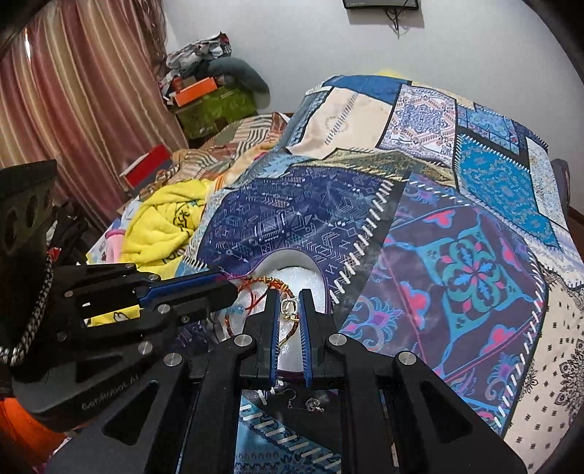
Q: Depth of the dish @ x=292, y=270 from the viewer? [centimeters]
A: 17.7 centimeters
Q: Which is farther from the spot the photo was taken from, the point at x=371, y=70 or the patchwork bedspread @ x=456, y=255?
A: the point at x=371, y=70
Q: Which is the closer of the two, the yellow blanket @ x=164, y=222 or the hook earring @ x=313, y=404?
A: the hook earring
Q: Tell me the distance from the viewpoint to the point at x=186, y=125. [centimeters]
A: 144.3 centimeters
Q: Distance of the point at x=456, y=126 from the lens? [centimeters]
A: 36.8 centimeters
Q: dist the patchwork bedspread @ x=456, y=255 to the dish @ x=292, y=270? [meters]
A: 0.146 meters
